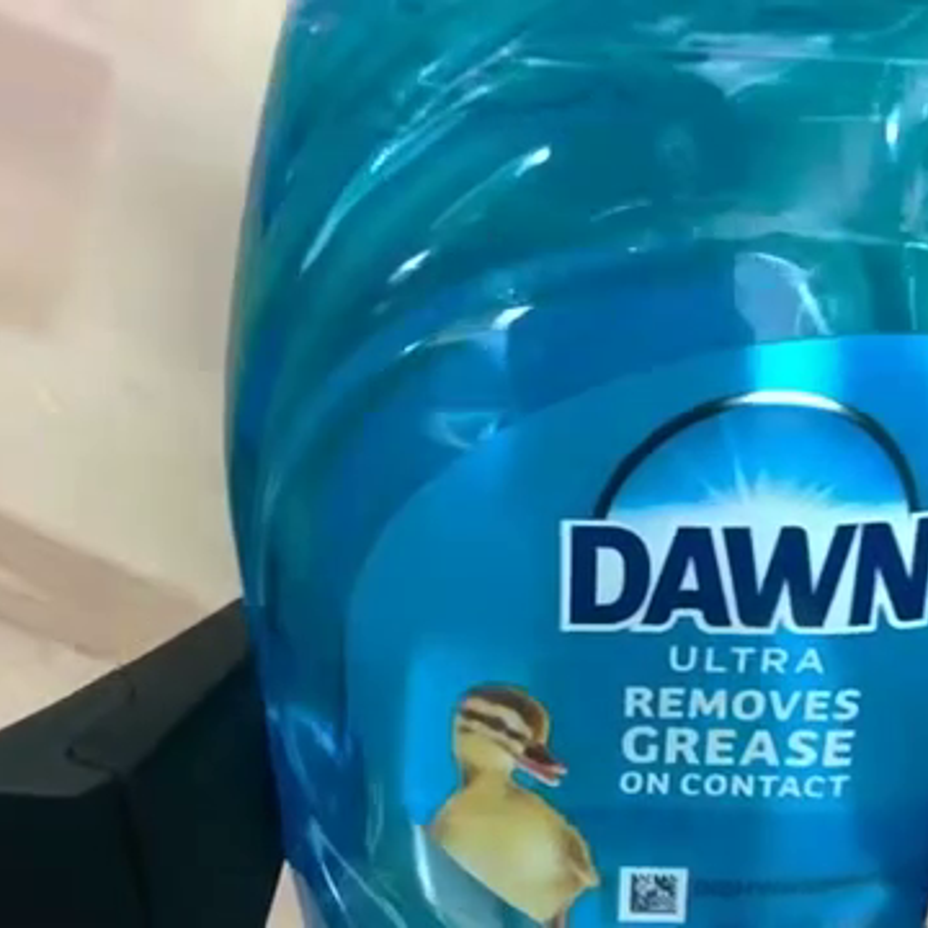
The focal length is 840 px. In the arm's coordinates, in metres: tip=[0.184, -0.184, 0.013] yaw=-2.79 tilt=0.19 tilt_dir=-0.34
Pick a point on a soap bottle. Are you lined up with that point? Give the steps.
Soap bottle: pixel (635, 491)
Spot straight below the gripper: (603, 599)
Offset right in the image ~ 0.003 m
Offset up in the image ~ 0.026 m
Image right, in the arm's axes = (cos(yaw), sin(yaw)) = (cos(-2.79), sin(-2.79)) = (-0.939, -0.344)
Image up, in the arm's axes = (-sin(yaw), cos(yaw)) = (0.344, -0.939)
Move = offset right * image right + offset up * image up = 0.003 * (-0.939, -0.344) + 0.026 * (0.344, -0.939) = (0.006, -0.025) m
New position = tip + move = (0.184, -0.184) + (0.006, -0.025) = (0.190, -0.209) m
Length of the move = sqrt(0.006**2 + (-0.025)**2) = 0.026 m
Lined up (within 0.02 m)? 0.026 >= 0.02, so no
